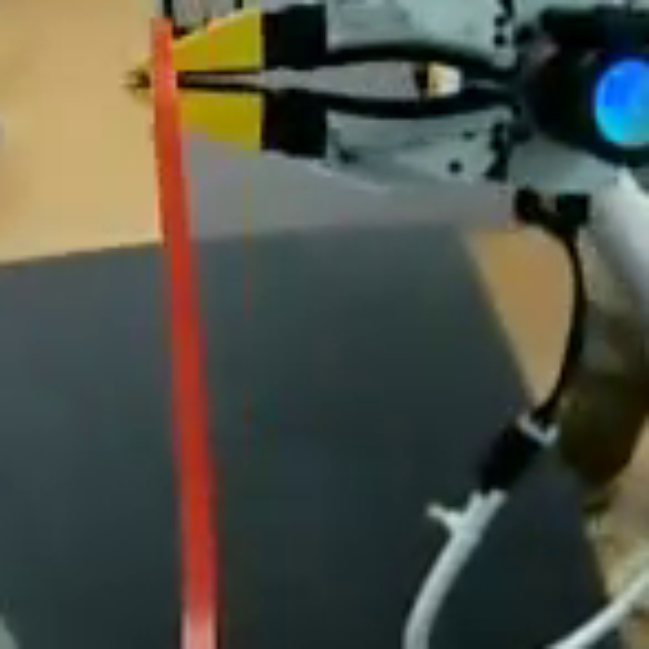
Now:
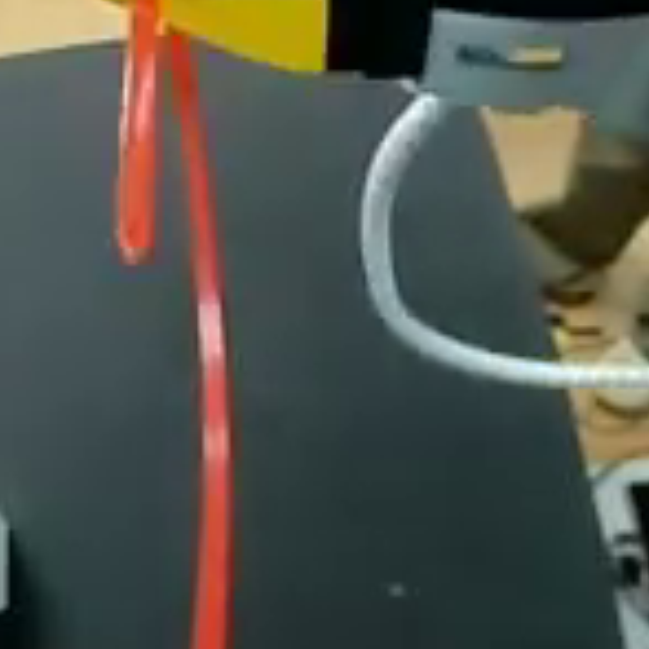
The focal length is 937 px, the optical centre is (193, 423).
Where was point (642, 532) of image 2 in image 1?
out of view
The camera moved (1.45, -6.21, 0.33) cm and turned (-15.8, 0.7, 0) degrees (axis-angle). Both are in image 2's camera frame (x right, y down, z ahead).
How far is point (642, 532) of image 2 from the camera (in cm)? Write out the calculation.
Same point in image 1: out of view, so can't triangulate
Depth by eye ≈ 123.4 cm
